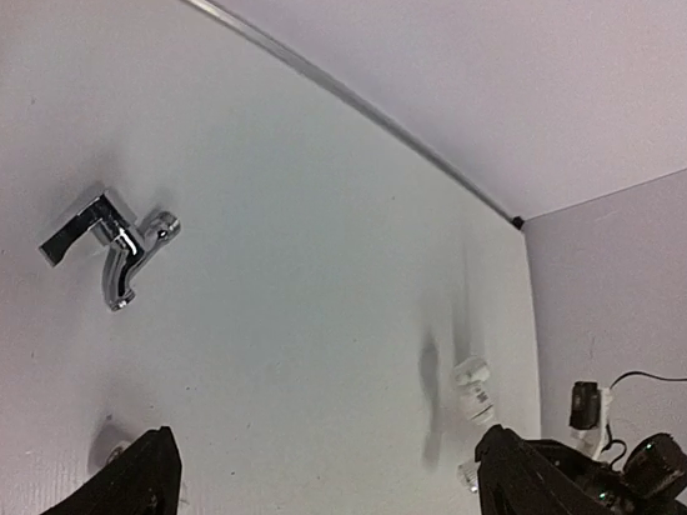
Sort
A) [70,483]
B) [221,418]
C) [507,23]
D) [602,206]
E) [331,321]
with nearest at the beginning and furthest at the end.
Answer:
[70,483] → [221,418] → [331,321] → [507,23] → [602,206]

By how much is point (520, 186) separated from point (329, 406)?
1.968 feet

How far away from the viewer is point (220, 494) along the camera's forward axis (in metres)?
0.27

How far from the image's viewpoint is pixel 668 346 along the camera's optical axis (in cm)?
61.4

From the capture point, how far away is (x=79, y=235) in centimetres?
22.7

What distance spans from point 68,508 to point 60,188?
0.819 feet

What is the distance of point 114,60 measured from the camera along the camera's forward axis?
284 millimetres

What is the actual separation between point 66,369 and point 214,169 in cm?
19.7

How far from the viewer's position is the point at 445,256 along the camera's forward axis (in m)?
0.58

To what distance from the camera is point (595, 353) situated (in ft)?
2.34

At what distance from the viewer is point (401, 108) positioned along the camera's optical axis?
0.58m

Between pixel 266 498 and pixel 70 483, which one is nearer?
pixel 70 483

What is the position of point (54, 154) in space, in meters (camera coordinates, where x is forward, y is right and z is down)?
(0.239, -0.198, -0.069)

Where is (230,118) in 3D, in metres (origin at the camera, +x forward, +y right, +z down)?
(0.362, -0.102, -0.126)

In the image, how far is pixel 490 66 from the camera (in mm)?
495

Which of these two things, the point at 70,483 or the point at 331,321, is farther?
the point at 331,321

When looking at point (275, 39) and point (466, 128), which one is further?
point (466, 128)

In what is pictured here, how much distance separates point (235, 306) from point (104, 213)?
126mm

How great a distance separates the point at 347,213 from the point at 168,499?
1.257 feet

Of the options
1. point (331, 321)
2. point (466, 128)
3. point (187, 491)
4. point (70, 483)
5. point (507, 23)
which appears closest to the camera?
point (70, 483)

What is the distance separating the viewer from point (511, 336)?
68.9 cm

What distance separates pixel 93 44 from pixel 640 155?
0.84 m

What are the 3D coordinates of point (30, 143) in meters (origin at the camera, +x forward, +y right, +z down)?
(0.227, -0.212, -0.075)
